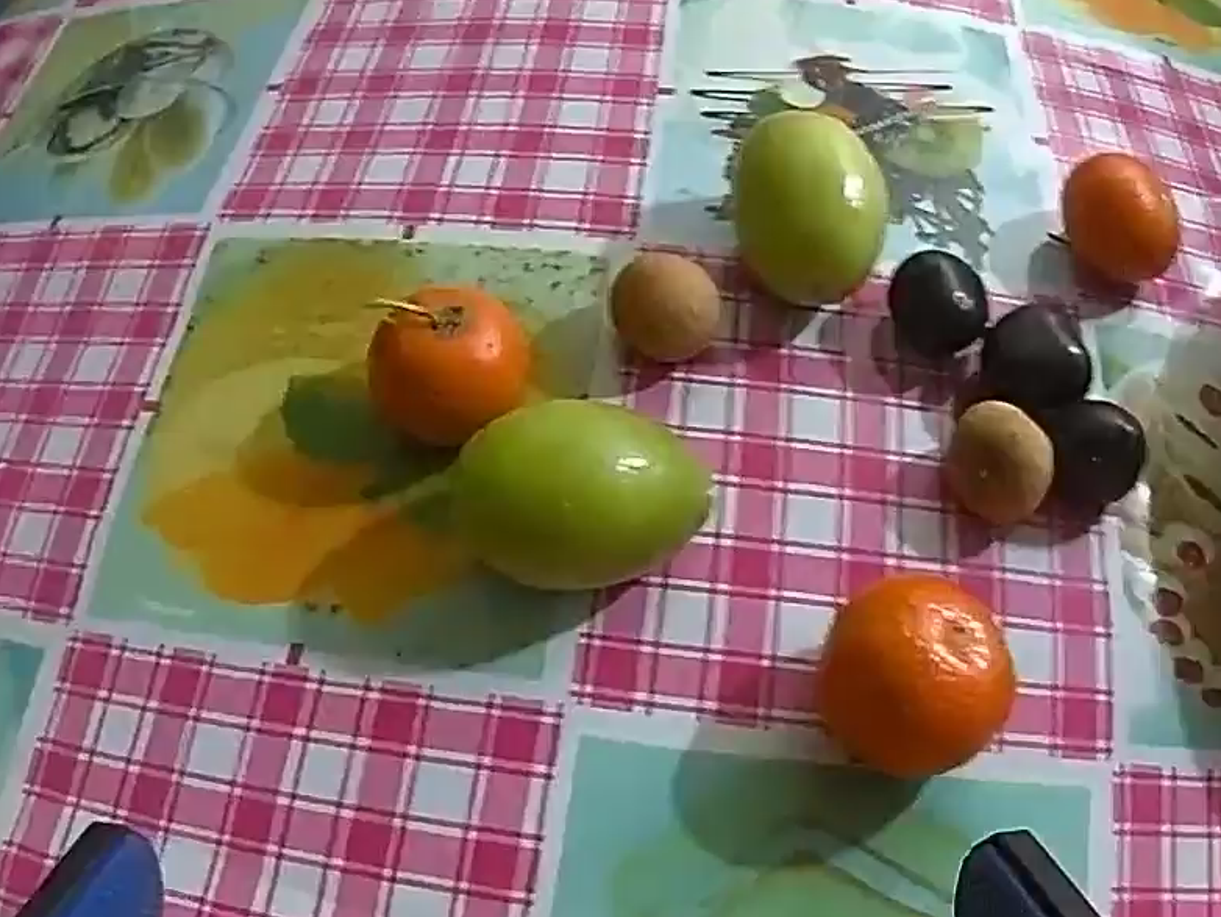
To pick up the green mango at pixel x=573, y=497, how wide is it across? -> 52mm
